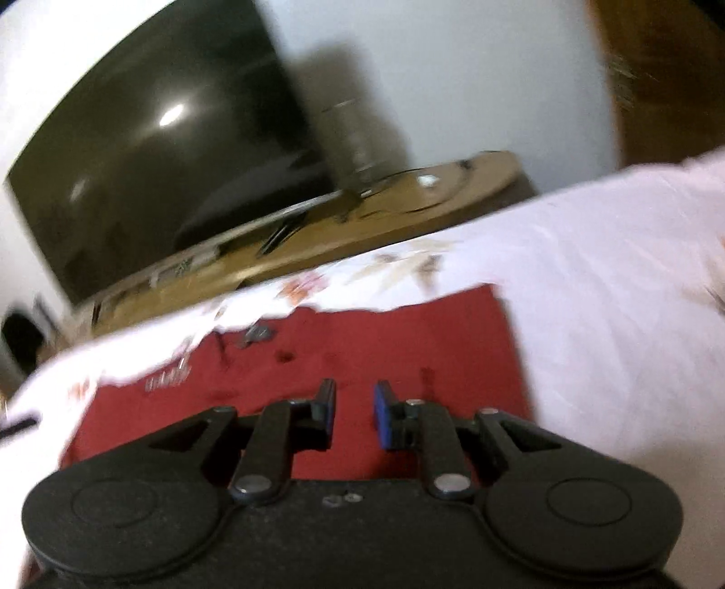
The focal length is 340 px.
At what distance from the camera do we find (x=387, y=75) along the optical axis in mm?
839

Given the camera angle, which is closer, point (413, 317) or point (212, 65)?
point (413, 317)

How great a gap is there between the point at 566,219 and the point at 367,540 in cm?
39.1

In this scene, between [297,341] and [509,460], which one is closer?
[509,460]

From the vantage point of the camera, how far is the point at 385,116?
914mm

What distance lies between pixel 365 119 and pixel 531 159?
57.2 cm

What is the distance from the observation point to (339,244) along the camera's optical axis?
0.705m

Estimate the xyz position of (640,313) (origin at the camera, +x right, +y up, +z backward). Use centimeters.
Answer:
(21.4, -0.3, -19.0)

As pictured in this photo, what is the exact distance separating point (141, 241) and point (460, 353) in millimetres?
1006

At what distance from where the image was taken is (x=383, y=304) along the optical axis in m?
0.318

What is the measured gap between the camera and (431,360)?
225 millimetres

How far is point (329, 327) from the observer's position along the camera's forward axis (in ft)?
0.966

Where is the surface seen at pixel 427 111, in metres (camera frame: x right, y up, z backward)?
(0.216, 0.608, -0.897)

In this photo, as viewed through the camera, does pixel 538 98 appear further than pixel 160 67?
Yes

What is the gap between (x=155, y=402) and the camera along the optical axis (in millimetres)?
298

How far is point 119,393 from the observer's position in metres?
0.333

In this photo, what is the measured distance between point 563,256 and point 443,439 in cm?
27.8
